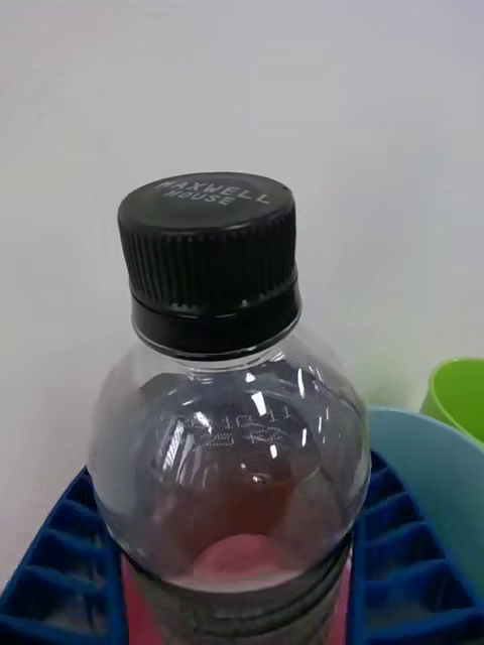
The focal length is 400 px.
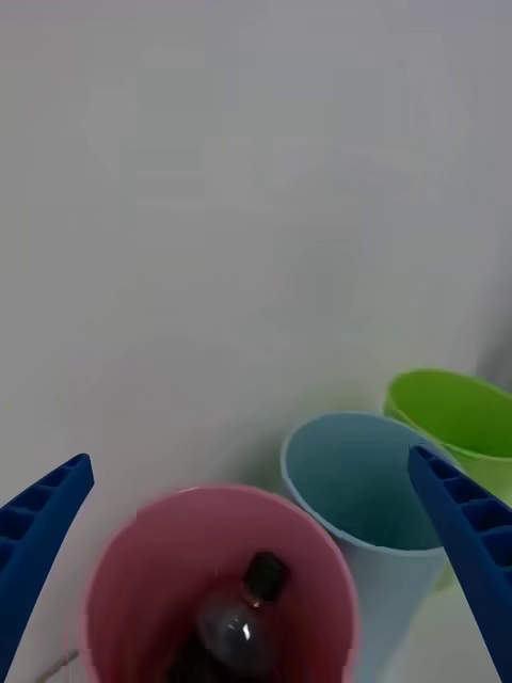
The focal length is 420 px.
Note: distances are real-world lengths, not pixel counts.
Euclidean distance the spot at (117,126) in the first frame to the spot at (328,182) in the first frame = 15.5 centimetres
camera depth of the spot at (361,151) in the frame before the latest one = 29.9 centimetres
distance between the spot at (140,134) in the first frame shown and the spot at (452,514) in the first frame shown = 39.5 centimetres
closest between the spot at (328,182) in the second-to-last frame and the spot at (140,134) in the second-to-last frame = the spot at (140,134) in the second-to-last frame
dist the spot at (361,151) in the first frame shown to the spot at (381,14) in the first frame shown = 8.5 centimetres
